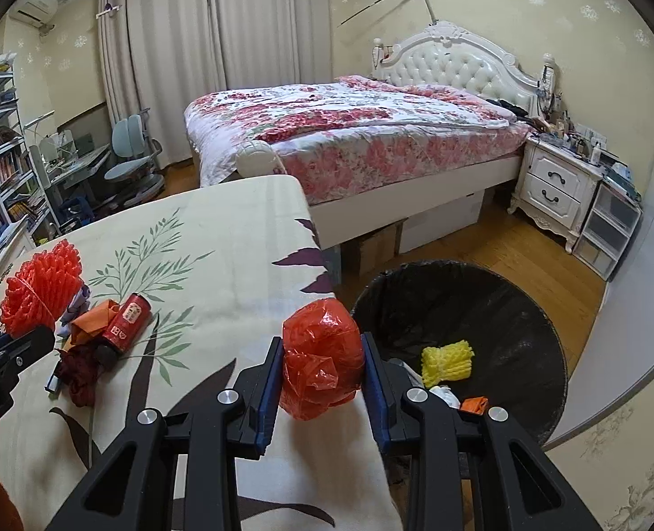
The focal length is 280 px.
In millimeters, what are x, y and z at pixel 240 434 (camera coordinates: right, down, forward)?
(-23, 45, 60)

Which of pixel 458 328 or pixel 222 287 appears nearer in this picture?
pixel 222 287

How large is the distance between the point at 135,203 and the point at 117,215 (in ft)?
6.597

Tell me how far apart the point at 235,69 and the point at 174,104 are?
2.388 feet

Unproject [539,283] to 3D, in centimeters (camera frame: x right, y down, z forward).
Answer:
(106.8, 7.5, 107.6)

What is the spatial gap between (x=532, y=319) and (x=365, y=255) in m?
0.828

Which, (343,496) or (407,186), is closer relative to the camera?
(343,496)

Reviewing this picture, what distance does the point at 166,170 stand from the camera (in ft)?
8.177

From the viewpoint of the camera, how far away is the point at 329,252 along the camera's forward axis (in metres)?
0.969

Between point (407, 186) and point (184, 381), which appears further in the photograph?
point (407, 186)

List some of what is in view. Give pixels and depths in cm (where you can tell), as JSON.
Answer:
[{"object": "bed", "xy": [363, 133], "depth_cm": 74.1}, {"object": "orange wrapper", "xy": [94, 321], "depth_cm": 16.2}, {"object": "dark red mesh scrap", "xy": [81, 374]}, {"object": "yellow foam net", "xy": [448, 361]}, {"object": "red can", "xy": [128, 325], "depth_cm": 17.8}, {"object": "crumpled red plastic bag", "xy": [322, 356], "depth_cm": 9.3}]

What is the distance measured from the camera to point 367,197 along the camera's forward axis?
2.889 ft

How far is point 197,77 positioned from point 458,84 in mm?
2433

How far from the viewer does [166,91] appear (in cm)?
196.7

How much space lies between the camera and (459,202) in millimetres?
1250

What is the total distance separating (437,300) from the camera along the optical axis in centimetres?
37.1

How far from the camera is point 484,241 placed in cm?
132.9

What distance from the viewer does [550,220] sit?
129.8 centimetres
